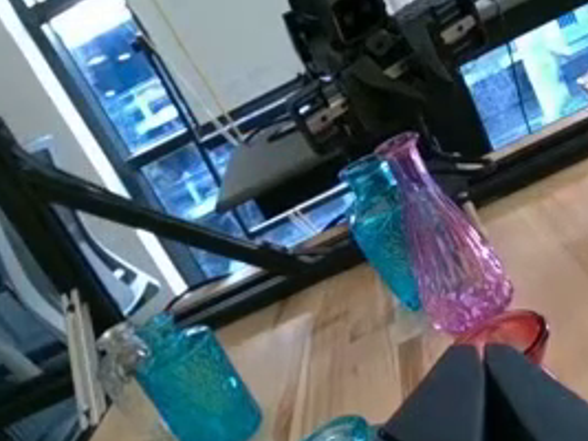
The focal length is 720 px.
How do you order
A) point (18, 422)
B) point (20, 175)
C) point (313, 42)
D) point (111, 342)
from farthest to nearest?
point (18, 422) > point (20, 175) > point (313, 42) > point (111, 342)

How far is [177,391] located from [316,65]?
350 millimetres

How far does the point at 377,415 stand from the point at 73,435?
373 mm

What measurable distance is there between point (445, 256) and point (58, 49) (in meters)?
3.57

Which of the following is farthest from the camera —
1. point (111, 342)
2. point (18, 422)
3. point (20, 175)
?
point (18, 422)

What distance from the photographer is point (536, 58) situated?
3.32m

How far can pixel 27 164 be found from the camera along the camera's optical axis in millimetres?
778

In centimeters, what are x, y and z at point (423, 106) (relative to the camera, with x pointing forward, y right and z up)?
(54.8, 10.2, 8.7)

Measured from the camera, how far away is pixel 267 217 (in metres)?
1.17

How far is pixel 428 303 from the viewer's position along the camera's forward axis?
53.6 centimetres

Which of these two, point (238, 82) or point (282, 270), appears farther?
point (238, 82)

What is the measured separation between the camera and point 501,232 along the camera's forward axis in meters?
0.66

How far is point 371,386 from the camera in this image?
1.703 feet

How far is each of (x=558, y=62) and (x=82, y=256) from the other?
9.896 feet

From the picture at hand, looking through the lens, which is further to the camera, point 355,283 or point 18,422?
point 18,422

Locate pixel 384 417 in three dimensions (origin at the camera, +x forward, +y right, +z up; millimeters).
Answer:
(469, 61, -131)

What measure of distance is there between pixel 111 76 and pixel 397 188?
3.41m

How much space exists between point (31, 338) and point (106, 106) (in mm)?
1408

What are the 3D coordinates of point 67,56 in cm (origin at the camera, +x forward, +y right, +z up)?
(375.1, -107.3, 79.2)

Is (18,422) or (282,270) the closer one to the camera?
(282,270)

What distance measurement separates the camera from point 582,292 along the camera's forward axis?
482 mm

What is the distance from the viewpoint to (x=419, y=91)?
1.823 ft

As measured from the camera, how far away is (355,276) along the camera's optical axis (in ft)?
2.46
